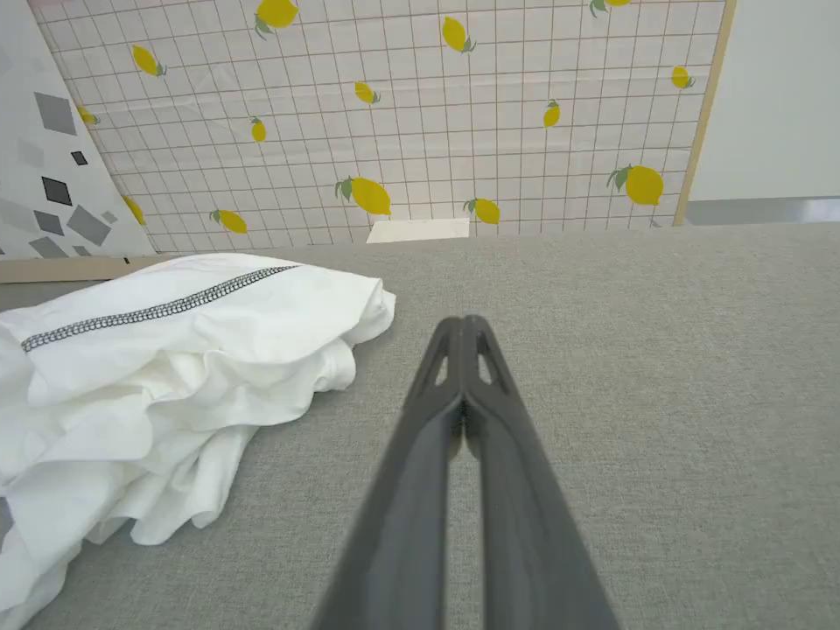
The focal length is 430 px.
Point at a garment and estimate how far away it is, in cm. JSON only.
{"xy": [132, 374], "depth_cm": 20.7}
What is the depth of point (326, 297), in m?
0.272
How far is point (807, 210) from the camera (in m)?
1.080
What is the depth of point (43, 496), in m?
0.168
